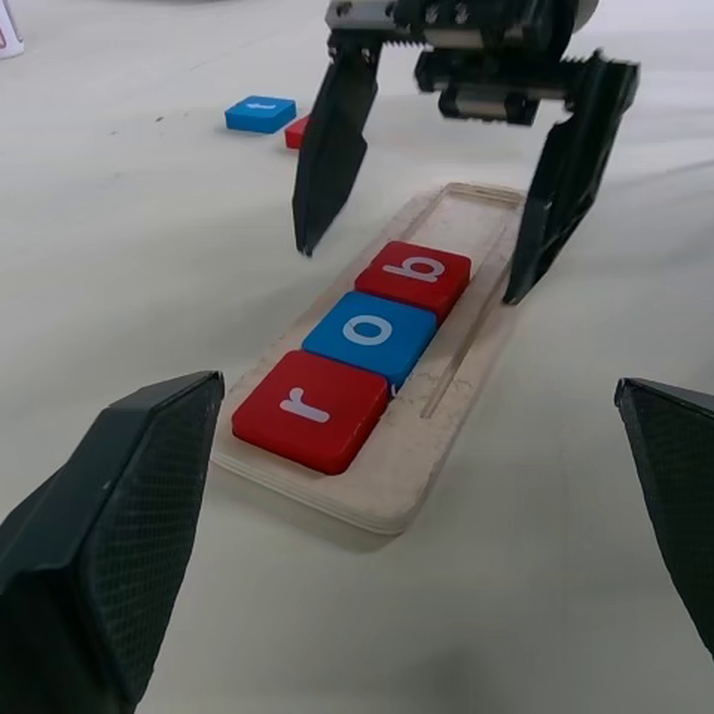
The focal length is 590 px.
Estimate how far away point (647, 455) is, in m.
0.094
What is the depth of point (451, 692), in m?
0.102
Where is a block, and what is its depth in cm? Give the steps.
Pixel: (313, 412)
Edge pixels: (257, 386), (369, 432)
Apparent span = sqrt((369 - 257)**2 + (432 - 386)**2) = 121 px
Actual span ~ 3.1 cm
Distance = focal length * actual span / apparent span = 590 * 3.1 / 121 = 15.1 cm
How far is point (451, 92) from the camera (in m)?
0.196
